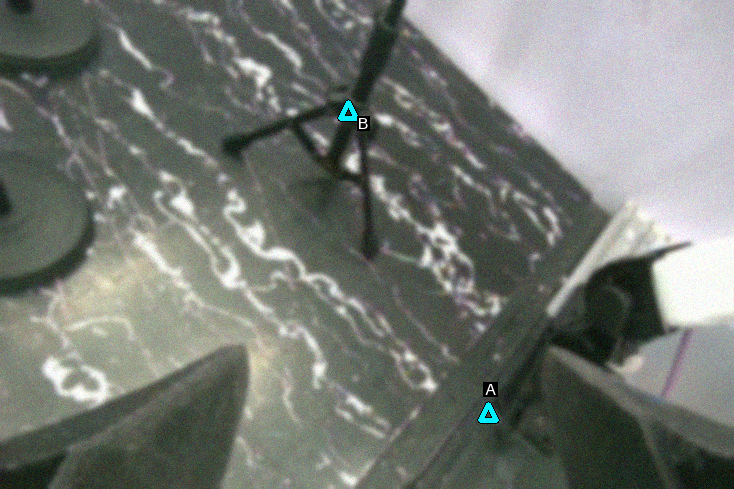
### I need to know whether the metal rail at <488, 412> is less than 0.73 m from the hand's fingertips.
Yes.

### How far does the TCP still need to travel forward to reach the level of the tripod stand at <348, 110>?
0.294 m.

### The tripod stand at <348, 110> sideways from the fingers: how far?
Left: 0.042 m.

